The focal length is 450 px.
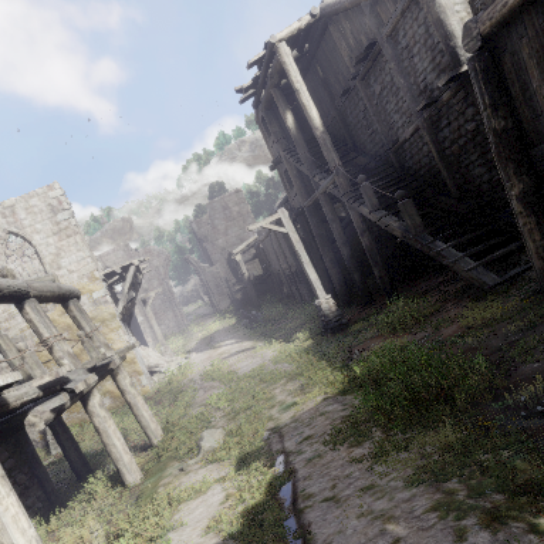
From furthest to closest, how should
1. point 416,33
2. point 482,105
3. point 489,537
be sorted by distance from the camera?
1. point 416,33
2. point 482,105
3. point 489,537

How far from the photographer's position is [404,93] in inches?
589

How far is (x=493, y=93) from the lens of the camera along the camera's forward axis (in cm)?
874

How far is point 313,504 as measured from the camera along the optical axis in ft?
16.0

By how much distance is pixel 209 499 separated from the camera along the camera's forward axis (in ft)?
20.1

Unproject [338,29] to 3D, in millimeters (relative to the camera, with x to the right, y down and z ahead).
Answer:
(2263, -8723, 17244)

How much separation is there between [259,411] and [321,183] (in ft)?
36.6

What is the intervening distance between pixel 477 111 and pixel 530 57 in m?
4.84

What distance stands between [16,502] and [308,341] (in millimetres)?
11338

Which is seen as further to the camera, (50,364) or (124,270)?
(124,270)

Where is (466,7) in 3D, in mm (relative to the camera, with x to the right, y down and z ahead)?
(4850, -6719, 12659)

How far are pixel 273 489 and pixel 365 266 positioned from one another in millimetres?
21816

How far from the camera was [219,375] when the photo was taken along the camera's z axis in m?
16.6

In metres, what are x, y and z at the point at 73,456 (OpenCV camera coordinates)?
(-5.51, 5.10, 11.72)

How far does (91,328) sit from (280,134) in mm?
13633

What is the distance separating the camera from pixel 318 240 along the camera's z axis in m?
21.5

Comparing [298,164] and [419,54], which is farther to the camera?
[298,164]

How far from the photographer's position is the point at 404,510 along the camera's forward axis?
13.3 feet

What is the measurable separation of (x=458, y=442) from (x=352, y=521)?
1.47m

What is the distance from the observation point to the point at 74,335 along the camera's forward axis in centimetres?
2044

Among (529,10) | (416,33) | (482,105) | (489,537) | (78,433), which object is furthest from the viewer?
(78,433)

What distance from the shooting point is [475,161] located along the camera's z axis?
1355 cm

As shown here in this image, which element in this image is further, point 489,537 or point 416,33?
point 416,33
